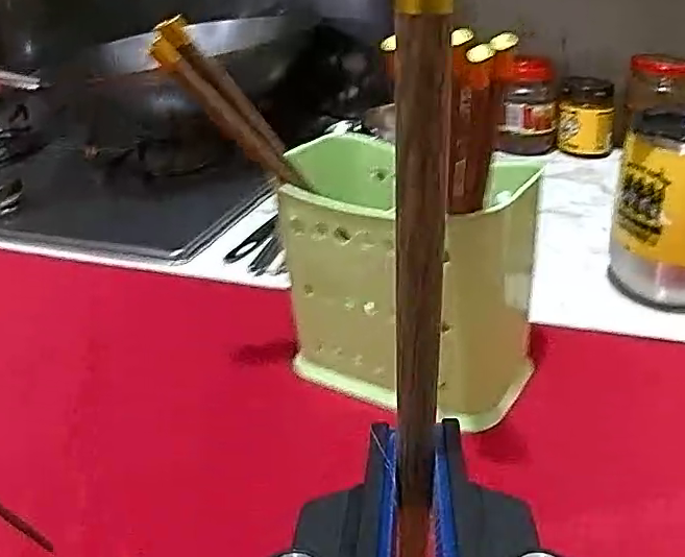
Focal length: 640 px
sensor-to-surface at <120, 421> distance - 14.9 inches
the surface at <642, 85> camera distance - 25.6 inches
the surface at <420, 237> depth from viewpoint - 3.2 inches
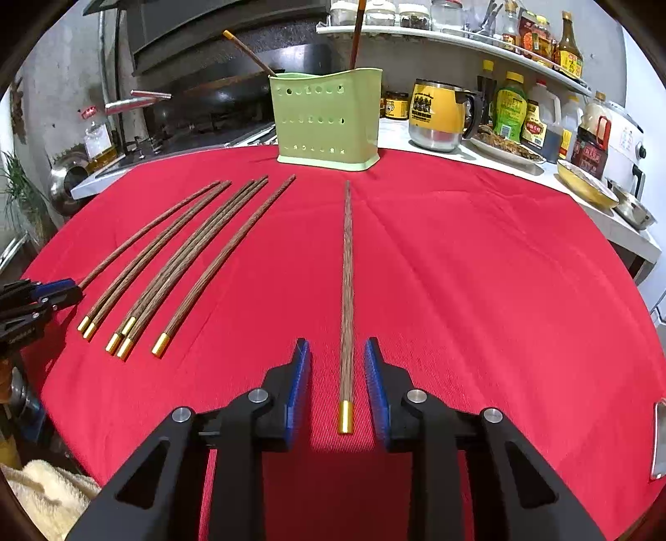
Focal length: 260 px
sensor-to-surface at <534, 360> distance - 4.7 inches
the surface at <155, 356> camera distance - 5.0 inches
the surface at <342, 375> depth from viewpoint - 4.8 inches
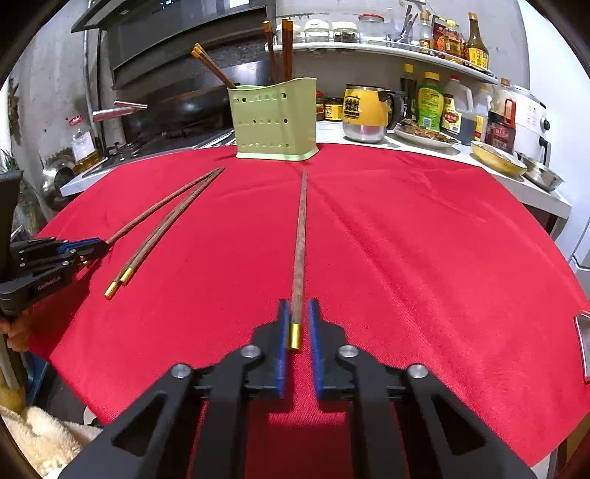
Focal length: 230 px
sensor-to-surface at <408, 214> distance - 8.4 inches
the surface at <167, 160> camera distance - 17.3 inches
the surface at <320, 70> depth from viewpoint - 24.7 inches
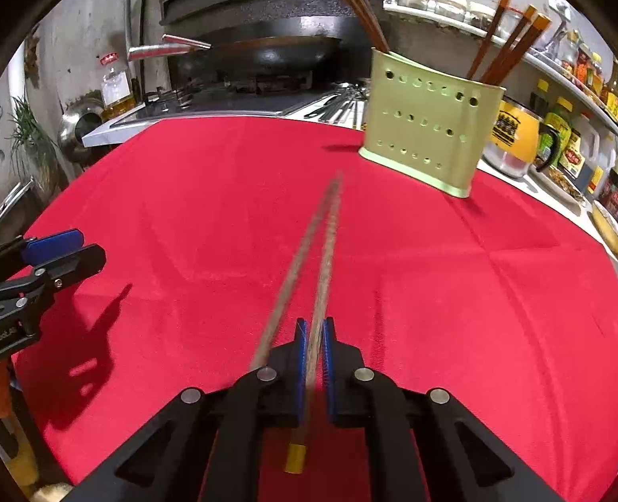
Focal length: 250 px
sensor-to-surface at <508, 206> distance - 9.1 inches
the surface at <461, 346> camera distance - 4.8 inches
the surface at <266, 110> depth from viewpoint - 15.6 inches
